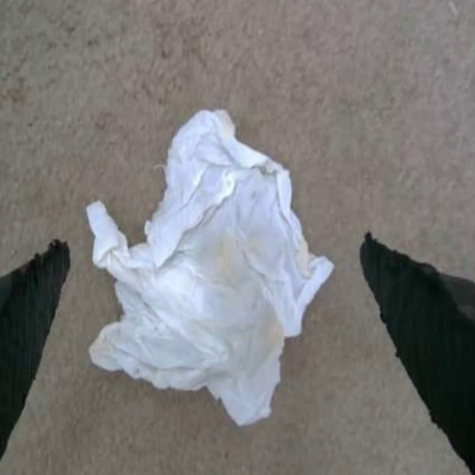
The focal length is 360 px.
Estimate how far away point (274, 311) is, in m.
0.169
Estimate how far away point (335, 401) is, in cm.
18.0
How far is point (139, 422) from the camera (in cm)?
17.9
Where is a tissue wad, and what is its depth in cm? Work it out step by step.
Location: (210, 266)
Endpoints: (88, 207), (310, 303)
Span in the image = √((310 - 88)² + (303 - 207)²) = 242 px
True span ≈ 11.8 cm
Distance from the camera = focal length × true span / span in the image = 360 × 11.8 / 242 = 17.6 cm
